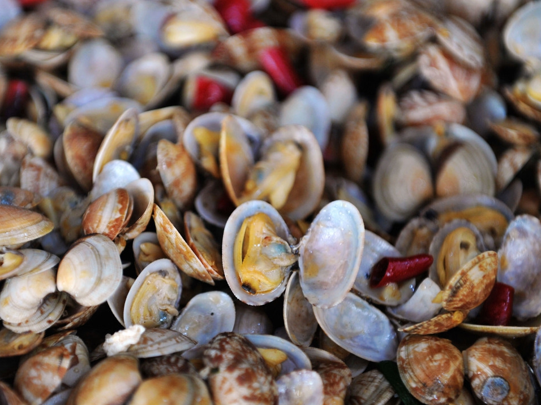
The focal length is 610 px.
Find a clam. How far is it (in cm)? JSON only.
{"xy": [526, 266], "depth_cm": 20.7}
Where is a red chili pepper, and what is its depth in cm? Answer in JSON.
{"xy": [398, 269], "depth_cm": 20.5}
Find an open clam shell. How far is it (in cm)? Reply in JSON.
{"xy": [330, 253], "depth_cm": 20.3}
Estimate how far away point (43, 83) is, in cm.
26.1
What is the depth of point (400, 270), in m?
0.20
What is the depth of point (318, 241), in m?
0.21
